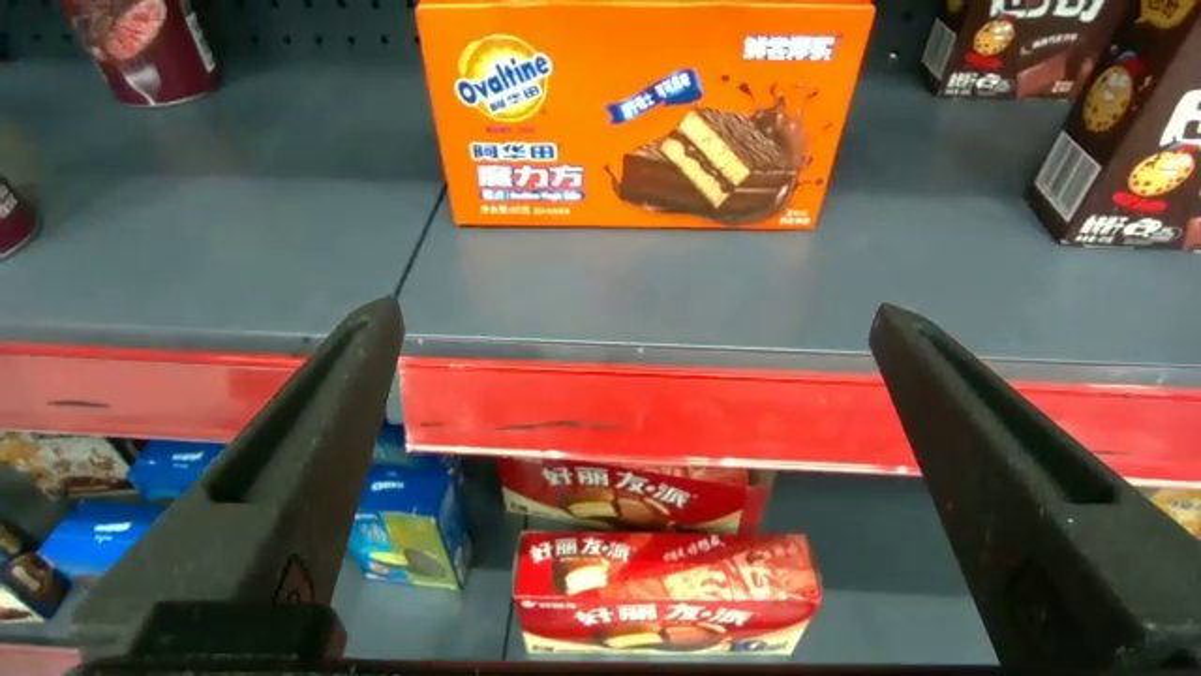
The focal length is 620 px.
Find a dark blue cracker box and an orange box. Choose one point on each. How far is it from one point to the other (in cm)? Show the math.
Dark blue cracker box: pixel (410, 543), depth ≈ 52.2 cm
Orange box: pixel (635, 113), depth ≈ 25.8 cm
Offset across the image ≈ 32.2 cm
Depth offset = 52.2 - 25.8 = 26.4 cm
Distance = √(offset across the image² + depth offset²) = √(32.2² + 26.4²) = 41.6 cm
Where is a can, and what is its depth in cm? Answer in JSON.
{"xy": [139, 34], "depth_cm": 38.3}
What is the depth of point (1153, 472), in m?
0.235
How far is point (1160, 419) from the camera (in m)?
0.226
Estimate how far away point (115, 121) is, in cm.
40.2
